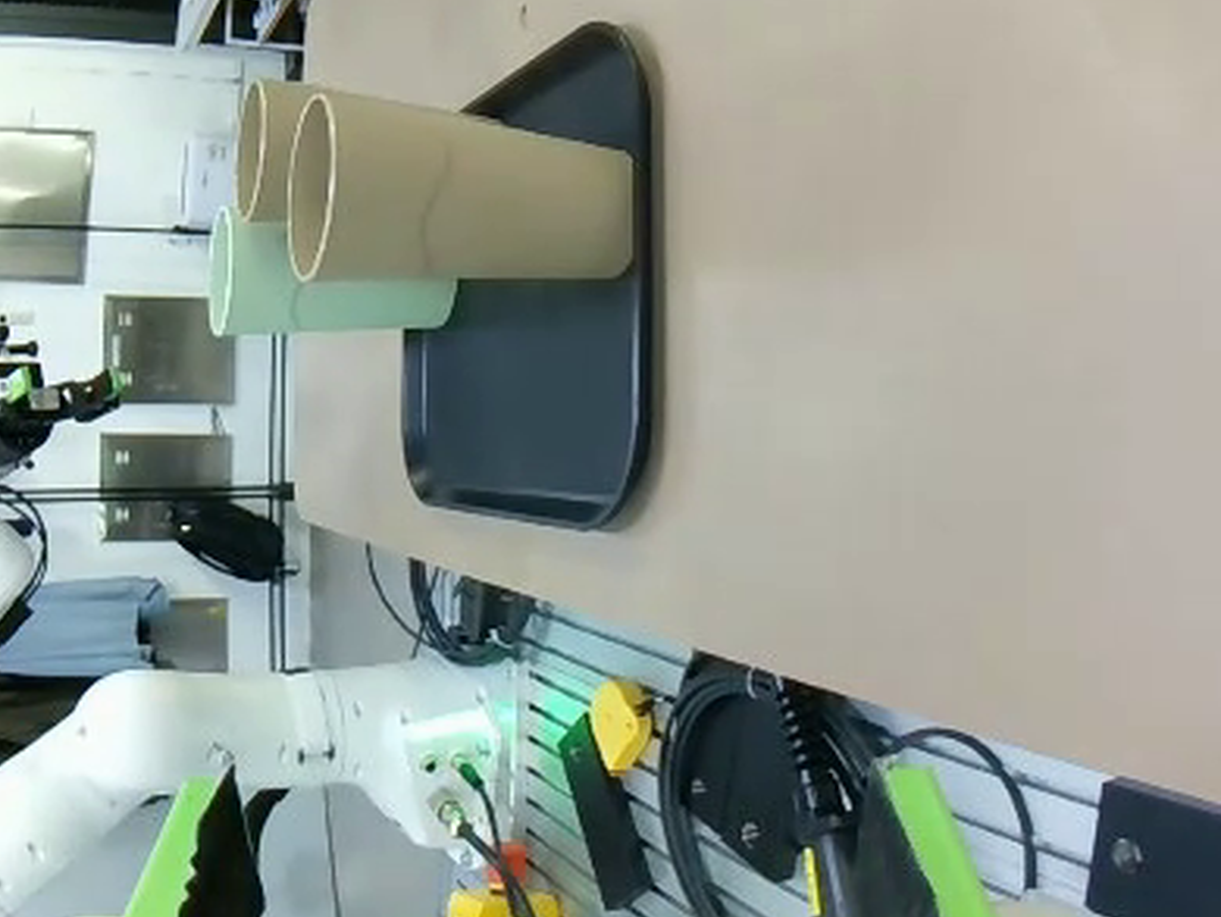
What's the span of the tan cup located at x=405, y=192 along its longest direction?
Roughly 16.2 centimeters.
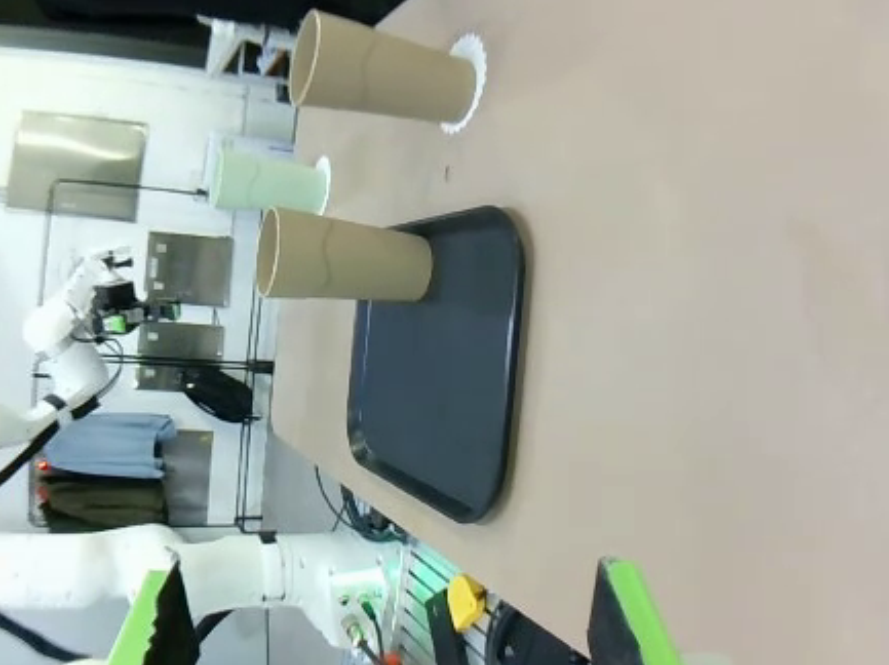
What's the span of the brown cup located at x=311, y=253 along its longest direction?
Roughly 16.9 centimeters.
